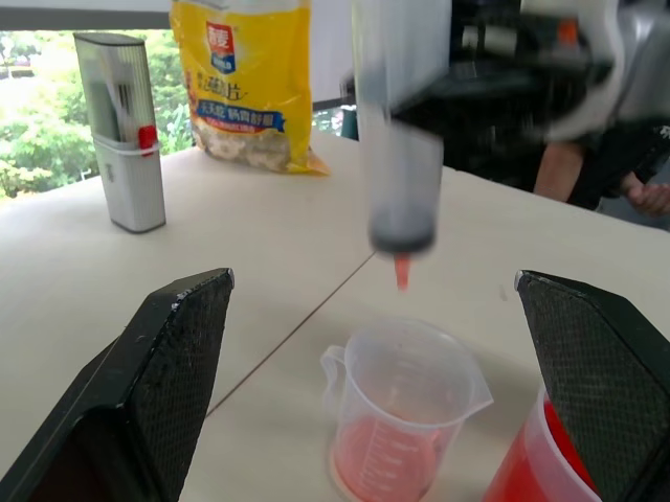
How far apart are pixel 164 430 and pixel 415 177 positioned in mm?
153

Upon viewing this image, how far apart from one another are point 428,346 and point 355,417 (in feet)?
0.20

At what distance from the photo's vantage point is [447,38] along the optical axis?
160 mm

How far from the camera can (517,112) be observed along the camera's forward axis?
0.17 meters

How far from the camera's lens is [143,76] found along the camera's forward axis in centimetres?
38.2

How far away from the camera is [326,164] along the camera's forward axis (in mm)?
660

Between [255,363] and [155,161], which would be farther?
[155,161]

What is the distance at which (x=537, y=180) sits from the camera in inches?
39.06

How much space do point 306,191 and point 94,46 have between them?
291 mm

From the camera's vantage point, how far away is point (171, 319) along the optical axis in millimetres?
70

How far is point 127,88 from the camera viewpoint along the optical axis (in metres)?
0.37

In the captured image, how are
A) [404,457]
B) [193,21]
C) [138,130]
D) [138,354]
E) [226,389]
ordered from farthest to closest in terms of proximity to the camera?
[193,21]
[138,130]
[226,389]
[404,457]
[138,354]

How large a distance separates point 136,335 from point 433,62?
14.7cm

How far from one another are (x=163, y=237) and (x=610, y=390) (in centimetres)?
42.7

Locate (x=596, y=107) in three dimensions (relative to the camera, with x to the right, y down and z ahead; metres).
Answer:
(0.121, -0.069, 0.187)

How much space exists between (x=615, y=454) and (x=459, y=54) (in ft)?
0.54

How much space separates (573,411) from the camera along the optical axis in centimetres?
7.8

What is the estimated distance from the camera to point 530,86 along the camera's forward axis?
16.7cm

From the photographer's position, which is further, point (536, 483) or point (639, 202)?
point (639, 202)

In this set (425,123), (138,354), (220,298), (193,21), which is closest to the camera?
(138,354)

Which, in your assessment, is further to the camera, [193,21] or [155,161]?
[193,21]

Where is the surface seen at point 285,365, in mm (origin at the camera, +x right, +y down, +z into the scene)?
(-36, 83, 308)

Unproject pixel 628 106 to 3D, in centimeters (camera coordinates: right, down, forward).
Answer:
(14.8, -7.5, 20.2)
